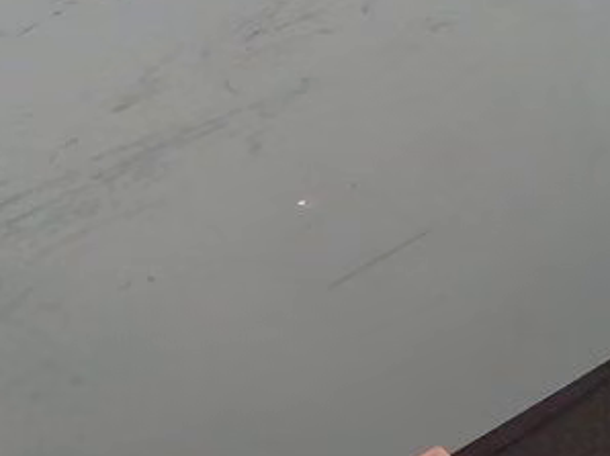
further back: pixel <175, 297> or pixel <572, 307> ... Pixel <572, 307>.
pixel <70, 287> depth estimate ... 0.70 m.
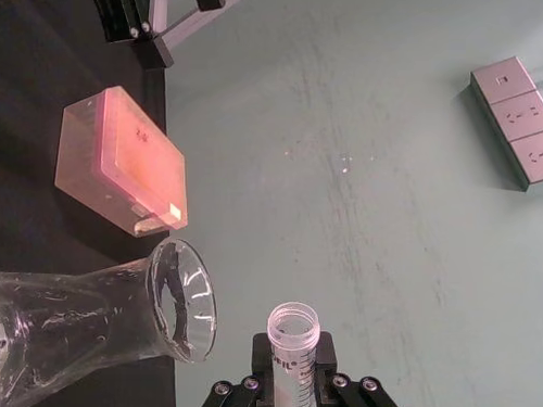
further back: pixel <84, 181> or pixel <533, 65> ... Pixel <533, 65>.
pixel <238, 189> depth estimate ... 0.91 m.
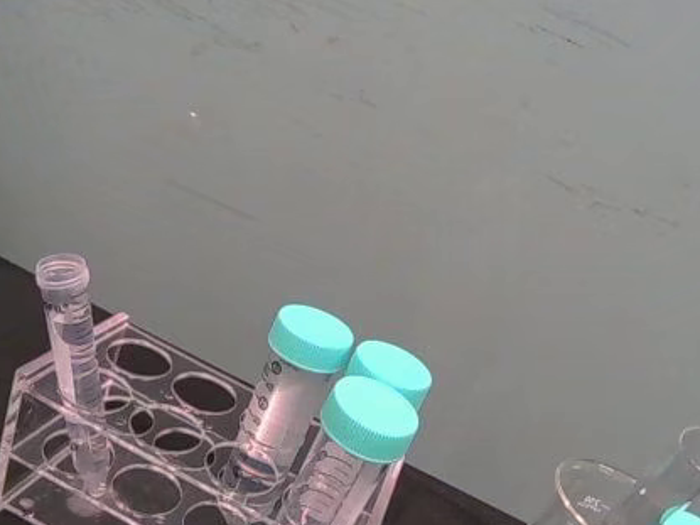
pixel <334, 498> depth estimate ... 0.25 m.
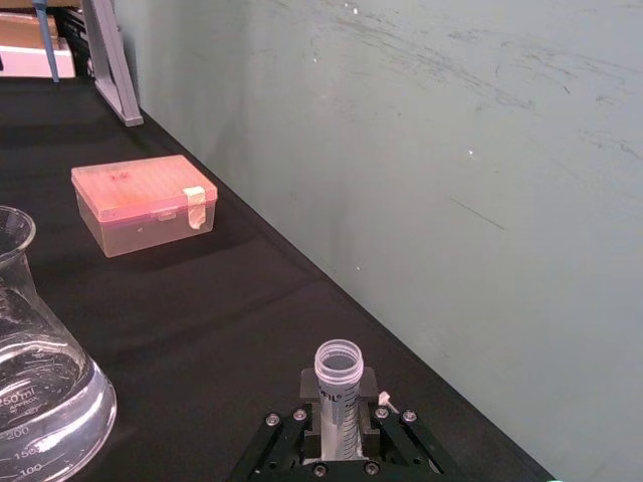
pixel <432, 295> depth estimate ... 0.77 m.
